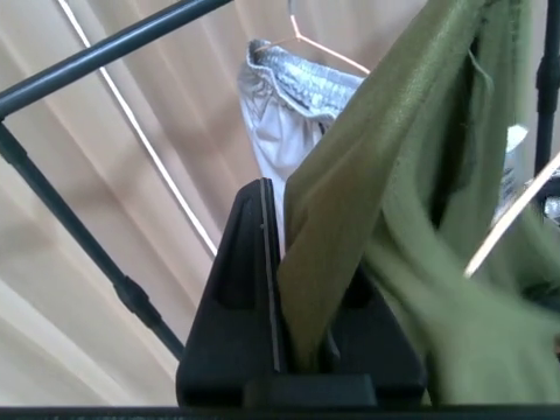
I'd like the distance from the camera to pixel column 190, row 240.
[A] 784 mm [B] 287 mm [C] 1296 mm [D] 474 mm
A
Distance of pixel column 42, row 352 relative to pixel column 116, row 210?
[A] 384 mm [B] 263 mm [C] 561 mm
A
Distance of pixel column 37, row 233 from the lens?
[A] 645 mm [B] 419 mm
A
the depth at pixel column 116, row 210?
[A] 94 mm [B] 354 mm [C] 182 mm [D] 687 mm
D
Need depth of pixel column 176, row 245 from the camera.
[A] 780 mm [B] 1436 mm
A
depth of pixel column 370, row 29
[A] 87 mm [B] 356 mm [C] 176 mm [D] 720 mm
D
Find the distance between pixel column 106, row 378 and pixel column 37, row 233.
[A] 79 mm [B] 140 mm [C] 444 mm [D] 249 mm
C
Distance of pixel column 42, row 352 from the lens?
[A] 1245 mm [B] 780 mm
B
